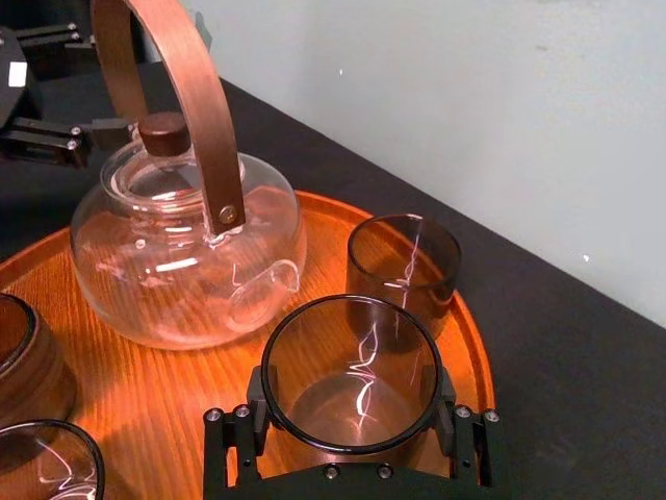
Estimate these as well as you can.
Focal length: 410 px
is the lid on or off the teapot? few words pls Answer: The lid is on
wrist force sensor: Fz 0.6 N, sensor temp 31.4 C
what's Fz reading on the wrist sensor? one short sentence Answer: Fz is reading 0.6 N.
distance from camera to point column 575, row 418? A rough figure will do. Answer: Roughly 23 centimetres.
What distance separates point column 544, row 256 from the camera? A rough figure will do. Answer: That's 35 centimetres.
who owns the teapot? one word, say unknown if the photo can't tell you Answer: Unknown
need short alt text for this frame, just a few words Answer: Robot gripper at a glass tea set
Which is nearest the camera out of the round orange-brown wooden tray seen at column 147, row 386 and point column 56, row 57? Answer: I'd say the round orange-brown wooden tray seen at column 147, row 386.
